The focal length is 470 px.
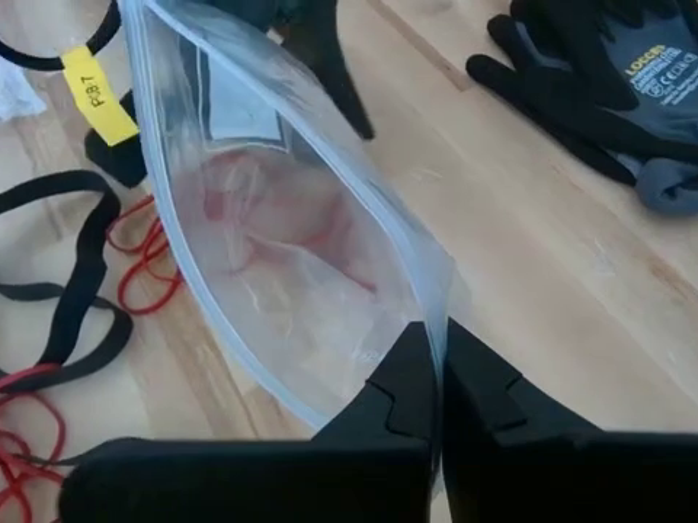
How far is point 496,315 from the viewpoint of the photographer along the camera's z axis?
235 millimetres

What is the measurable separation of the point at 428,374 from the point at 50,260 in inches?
11.57

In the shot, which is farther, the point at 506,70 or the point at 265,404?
the point at 506,70

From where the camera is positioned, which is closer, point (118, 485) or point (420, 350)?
point (118, 485)

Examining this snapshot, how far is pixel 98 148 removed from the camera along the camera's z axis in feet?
0.68

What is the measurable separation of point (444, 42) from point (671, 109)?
15.6 cm

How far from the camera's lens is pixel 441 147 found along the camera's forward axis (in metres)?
0.29

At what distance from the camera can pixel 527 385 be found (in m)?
0.07

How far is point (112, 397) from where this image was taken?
249mm

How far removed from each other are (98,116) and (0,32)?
0.31 m

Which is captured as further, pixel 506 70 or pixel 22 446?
pixel 506 70

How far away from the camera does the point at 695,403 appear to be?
0.20 m

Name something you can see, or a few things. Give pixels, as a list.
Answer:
- clear plastic bag (287, 234)

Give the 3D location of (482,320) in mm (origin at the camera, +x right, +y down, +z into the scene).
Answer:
(68, 30, 236)

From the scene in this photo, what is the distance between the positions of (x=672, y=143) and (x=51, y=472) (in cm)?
36.0

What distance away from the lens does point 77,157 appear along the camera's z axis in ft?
1.10

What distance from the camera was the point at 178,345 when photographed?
256 millimetres

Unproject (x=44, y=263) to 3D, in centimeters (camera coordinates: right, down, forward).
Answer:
(-18.2, 0.1, 29.6)
